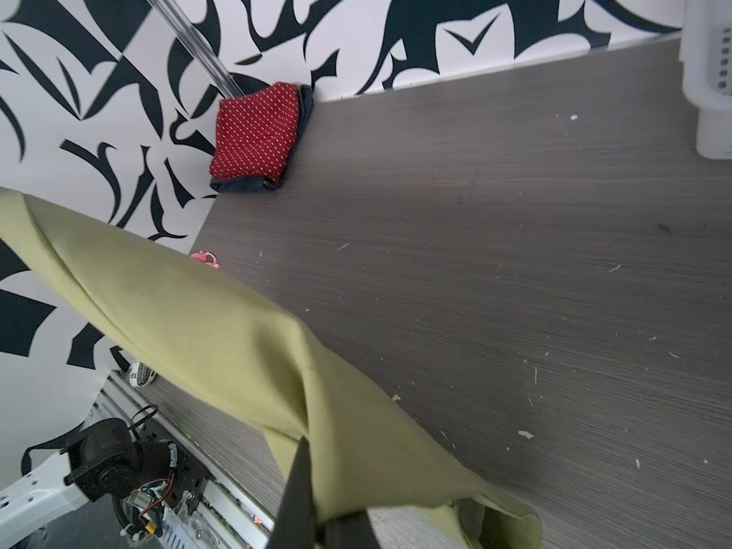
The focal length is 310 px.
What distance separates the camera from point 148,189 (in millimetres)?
662

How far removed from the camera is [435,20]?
0.523 metres

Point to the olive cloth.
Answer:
(214, 333)

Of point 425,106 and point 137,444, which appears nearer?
point 137,444

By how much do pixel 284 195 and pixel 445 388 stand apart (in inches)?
18.46

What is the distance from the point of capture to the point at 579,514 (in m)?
0.298

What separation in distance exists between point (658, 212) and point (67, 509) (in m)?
0.779

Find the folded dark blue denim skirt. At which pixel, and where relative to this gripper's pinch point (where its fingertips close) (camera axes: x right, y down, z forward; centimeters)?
[246, 185], offset (-25.9, -23.9, 57.3)

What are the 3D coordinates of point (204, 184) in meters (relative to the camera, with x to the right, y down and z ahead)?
(-0.436, -0.226, 0.776)

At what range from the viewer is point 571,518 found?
0.981ft

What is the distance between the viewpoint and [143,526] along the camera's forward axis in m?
0.430

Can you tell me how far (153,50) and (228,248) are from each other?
448 millimetres

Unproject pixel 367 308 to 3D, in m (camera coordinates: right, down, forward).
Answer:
(-0.002, 0.047, 0.456)

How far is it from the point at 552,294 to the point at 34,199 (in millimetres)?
448

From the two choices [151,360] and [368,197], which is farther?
[368,197]

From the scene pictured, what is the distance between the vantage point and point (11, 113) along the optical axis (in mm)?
451

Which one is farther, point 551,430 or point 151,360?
point 551,430

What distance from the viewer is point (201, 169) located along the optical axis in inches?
29.96

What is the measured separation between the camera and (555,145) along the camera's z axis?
0.448 meters
